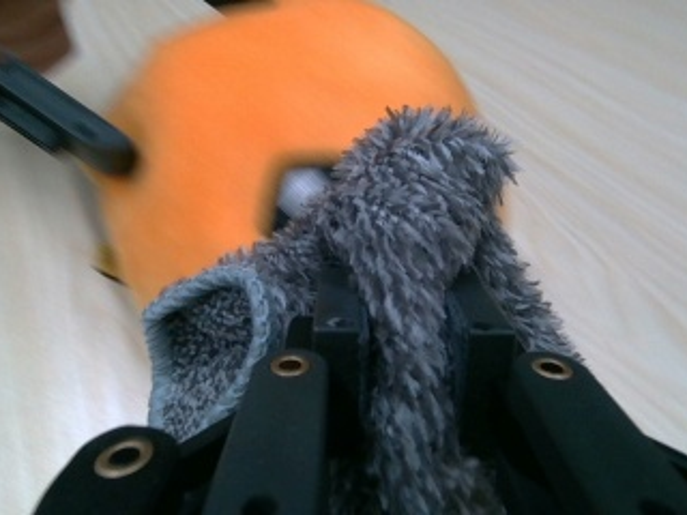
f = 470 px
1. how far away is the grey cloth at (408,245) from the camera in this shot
0.084m
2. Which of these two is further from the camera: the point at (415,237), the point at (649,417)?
The point at (649,417)
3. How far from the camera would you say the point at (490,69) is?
0.301m
